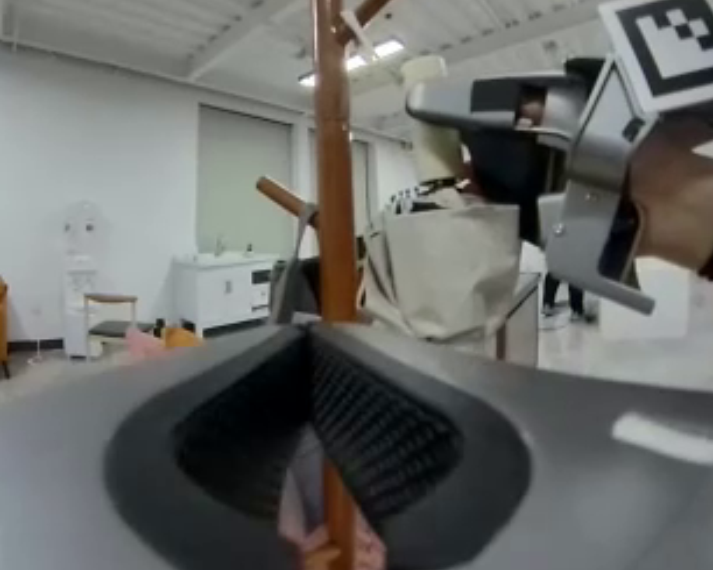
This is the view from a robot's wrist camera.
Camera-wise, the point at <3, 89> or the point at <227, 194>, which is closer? Closer: the point at <3, 89>
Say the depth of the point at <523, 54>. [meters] Its depth is about 3.14 m.
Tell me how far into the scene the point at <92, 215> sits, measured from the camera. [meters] Looks like 2.40 m.
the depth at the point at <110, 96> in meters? That's 2.36 m.
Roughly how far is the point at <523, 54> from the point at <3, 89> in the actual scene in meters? Around 5.10 m, point to point.
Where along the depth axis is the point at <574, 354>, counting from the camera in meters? I'd estimate 2.60 m.
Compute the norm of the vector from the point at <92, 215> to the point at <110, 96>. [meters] Roughly 1.15 m.
